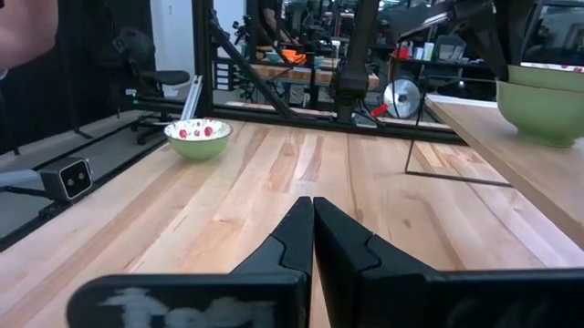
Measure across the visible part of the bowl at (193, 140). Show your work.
Real span ≈ 9.8 cm
Opposite edges: (169, 140), (227, 140)
Apparent span = 227 - 169 = 58 px
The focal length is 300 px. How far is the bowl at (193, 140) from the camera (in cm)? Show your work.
Distance = focal length * real span / apparent span = 300 * 9.8 / 58 = 50.7 cm
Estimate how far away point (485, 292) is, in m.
0.034
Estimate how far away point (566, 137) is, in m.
0.274
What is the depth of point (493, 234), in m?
0.399
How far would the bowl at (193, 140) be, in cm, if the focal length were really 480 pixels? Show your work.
Distance = focal length * real span / apparent span = 480 * 9.8 / 58 = 81.1 cm
